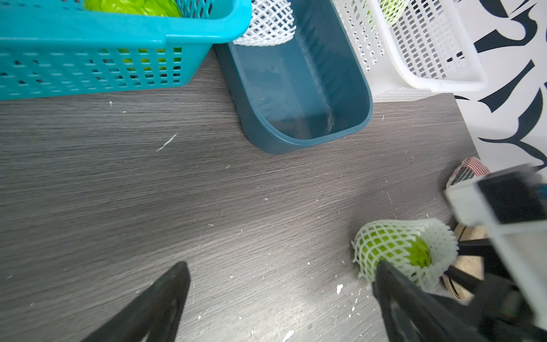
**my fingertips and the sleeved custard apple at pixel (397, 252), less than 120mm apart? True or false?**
false

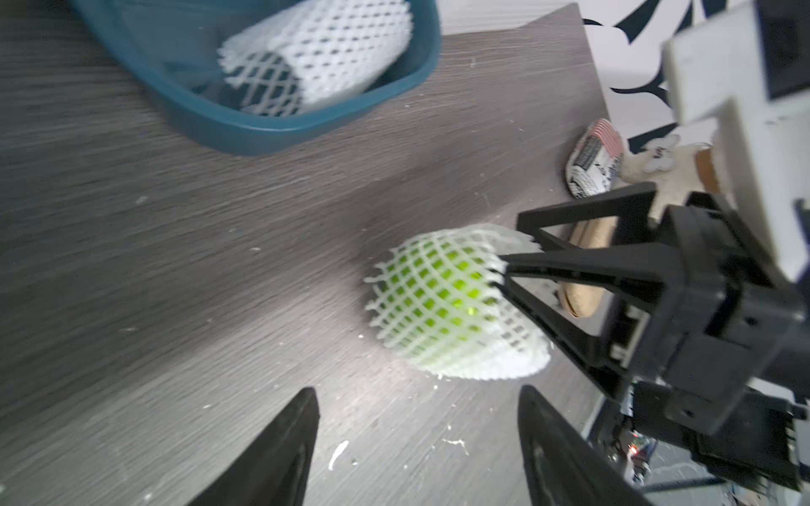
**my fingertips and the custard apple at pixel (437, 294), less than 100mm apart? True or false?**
true

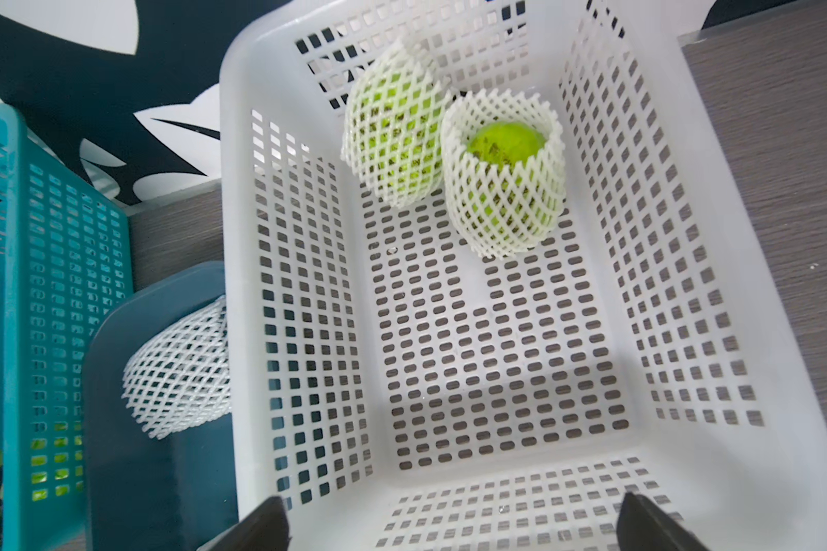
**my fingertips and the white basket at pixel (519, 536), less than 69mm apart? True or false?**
false

